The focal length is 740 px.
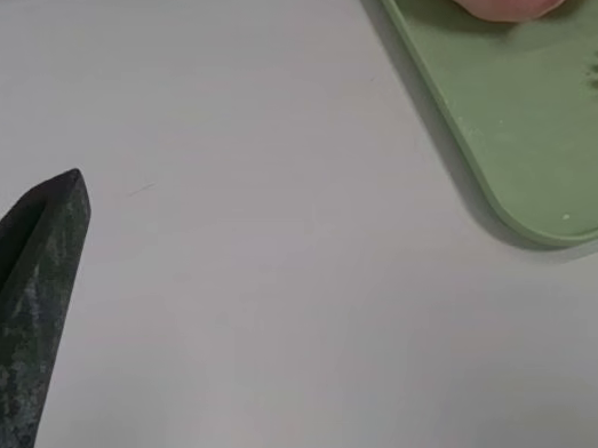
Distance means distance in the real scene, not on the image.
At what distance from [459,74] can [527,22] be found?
0.179 feet

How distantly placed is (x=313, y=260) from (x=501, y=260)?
3.32 inches

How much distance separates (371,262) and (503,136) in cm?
9.4

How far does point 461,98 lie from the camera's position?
364mm

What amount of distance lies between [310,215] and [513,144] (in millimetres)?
106

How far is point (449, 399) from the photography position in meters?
0.30

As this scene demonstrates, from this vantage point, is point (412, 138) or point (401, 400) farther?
point (412, 138)

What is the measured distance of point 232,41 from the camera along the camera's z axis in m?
0.37

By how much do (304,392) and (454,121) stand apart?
143 millimetres

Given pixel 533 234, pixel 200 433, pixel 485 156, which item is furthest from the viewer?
pixel 485 156

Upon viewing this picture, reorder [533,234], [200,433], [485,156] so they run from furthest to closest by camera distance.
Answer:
[485,156] → [533,234] → [200,433]

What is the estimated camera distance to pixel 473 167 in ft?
1.11

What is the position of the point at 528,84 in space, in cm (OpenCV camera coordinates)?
(11.6, -7.1, 37.1)

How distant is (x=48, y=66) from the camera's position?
0.36m

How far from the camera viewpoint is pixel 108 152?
342mm

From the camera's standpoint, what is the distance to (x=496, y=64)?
0.38m

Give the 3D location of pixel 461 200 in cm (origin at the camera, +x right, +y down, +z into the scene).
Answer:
(7.6, -1.1, 34.2)

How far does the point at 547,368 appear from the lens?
12.18 inches

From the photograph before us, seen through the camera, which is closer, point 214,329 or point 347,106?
point 214,329

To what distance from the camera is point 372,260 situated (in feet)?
1.07

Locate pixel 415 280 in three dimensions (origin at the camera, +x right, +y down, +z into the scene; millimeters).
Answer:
(51, 25, 323)

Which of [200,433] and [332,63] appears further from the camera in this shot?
[332,63]

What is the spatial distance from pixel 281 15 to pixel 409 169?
0.11 meters
